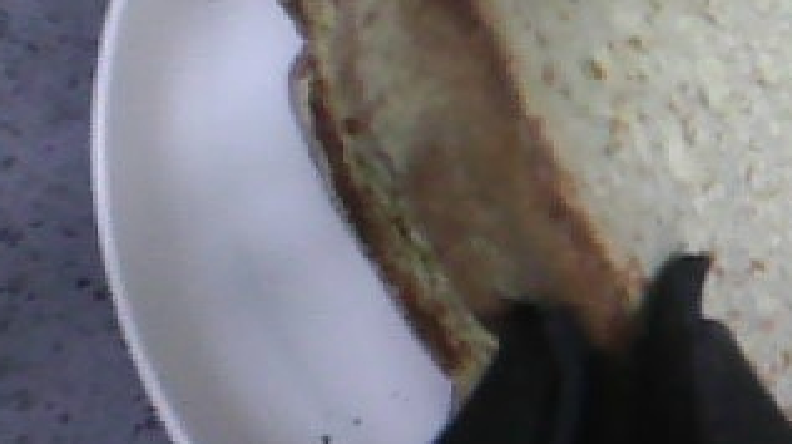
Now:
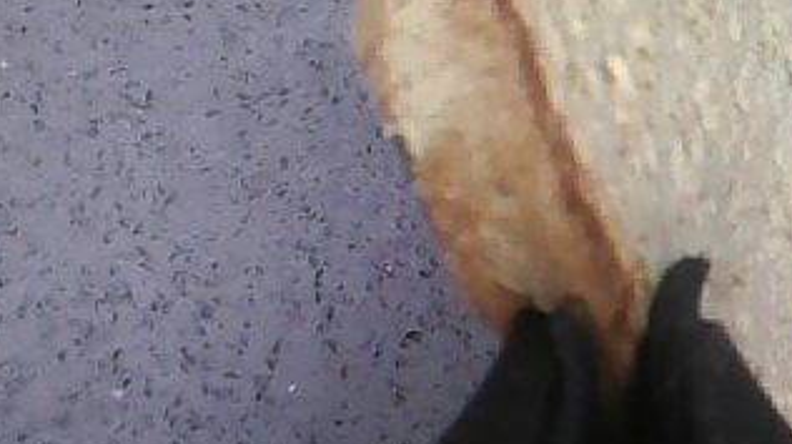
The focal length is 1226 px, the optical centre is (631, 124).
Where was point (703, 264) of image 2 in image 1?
moved
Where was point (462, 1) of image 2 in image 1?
moved
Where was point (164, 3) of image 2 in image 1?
out of view
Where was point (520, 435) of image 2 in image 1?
on the gripper
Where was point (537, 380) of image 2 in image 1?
on the gripper
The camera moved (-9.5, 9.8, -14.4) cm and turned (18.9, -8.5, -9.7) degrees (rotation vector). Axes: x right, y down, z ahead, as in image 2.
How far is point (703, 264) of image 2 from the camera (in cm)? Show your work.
Same point in image 1: it moved, so can't triangulate
Estimated depth ~ 12.6 cm
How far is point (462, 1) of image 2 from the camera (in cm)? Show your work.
Same point in image 1: it moved, so can't triangulate
Estimated depth ~ 10.7 cm
